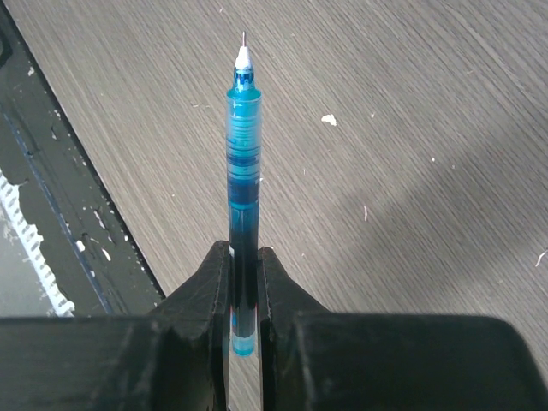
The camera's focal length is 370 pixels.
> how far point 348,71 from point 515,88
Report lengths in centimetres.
9.2 centimetres
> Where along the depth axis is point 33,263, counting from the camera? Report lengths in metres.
0.363 metres
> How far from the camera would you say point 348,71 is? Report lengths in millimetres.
239 millimetres
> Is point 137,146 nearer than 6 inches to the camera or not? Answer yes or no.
No
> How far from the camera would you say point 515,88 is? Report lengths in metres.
0.207 metres
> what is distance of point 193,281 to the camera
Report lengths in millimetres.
102 millimetres
